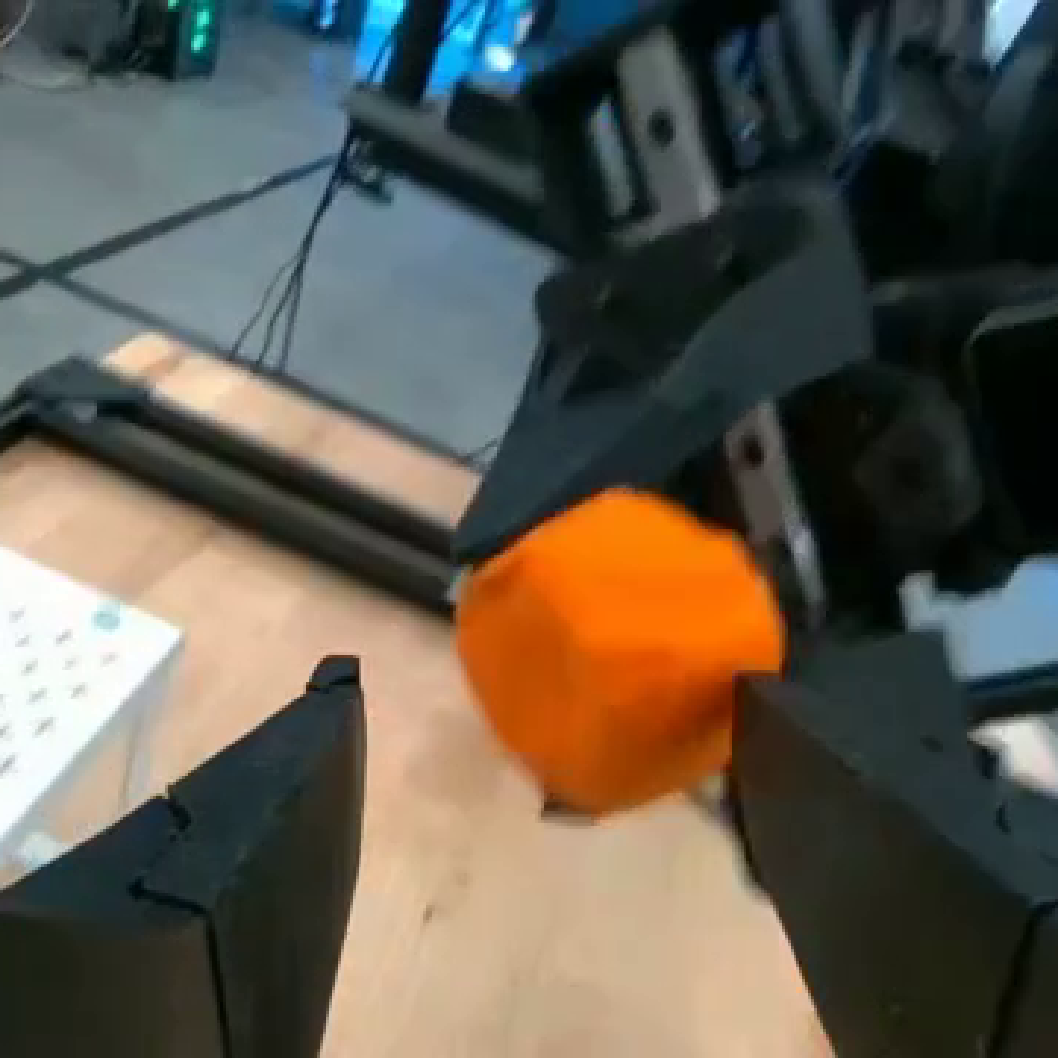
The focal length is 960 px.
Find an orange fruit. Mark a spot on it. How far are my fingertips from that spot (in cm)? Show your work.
Where the fingertips would meet: at (545, 704), depth ≈ 11.0 cm
Orange fruit: at (618, 648), depth ≈ 10.8 cm
Ahead = object depth − fingertip depth = 10.8 − 11.0 = -0.2 cm
Right of the fingertips ≈ 0.8 cm
Down from the fingertips ≈ -0.7 cm
Total distance = √(ahead² + right² + down²) = √((-0.2)² + 0.8² + (-0.7)²) = 1.1 cm
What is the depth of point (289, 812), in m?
0.074
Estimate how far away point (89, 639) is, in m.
0.291
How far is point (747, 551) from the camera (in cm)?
18.6
